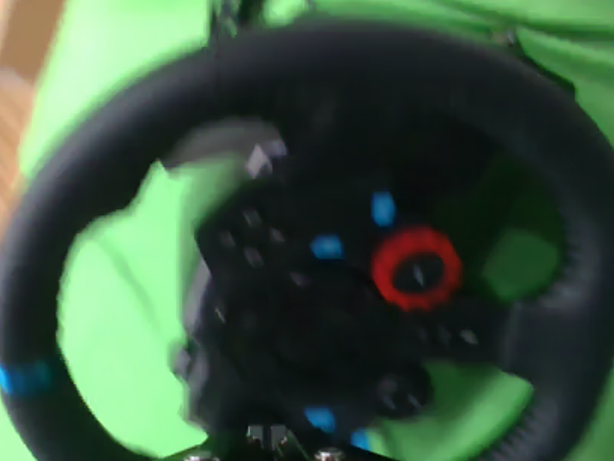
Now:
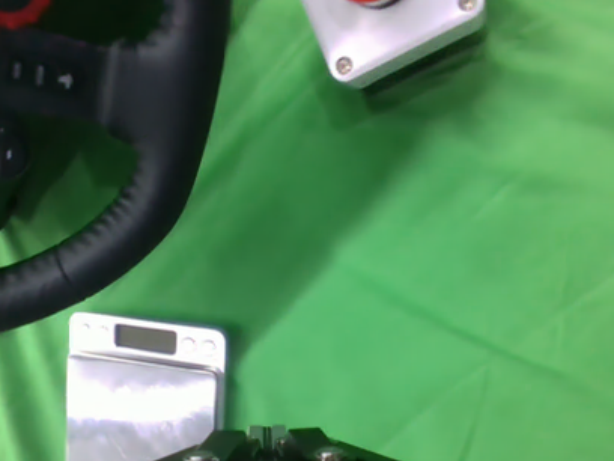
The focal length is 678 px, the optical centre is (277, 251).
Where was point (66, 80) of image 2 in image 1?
[467, 335]
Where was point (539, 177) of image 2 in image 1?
out of view
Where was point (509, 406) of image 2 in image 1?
out of view
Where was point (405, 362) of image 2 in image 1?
out of view
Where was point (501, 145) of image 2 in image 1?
out of view
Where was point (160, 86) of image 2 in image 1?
[562, 336]
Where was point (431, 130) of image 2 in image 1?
out of view
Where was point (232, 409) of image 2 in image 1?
out of view
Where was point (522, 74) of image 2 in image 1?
out of view
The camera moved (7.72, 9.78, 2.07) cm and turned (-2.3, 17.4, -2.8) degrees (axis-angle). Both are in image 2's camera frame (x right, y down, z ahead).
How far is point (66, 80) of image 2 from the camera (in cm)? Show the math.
In image 1: (467, 335)
Lens distortion: small
Without the rotation = (467, 335) rotated by (2.3, -17.4, 2.8) degrees = (253, 309)
Shift in y = 309 - 80 = 229 px
Pixels from centre = 309 - 251 = 58 px
Depth = (focal length × move down - pixels from centre × move ahead) / shift = (678 × 9.78 - 58 × 2.07) / 229 = (6630.84 - 120.06) / 229 = 6510.78 / 229 = 28.4 cm
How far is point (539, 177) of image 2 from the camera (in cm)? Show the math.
In image 1: out of view, so can't triangulate
Depth by eye ≈ 35.0 cm
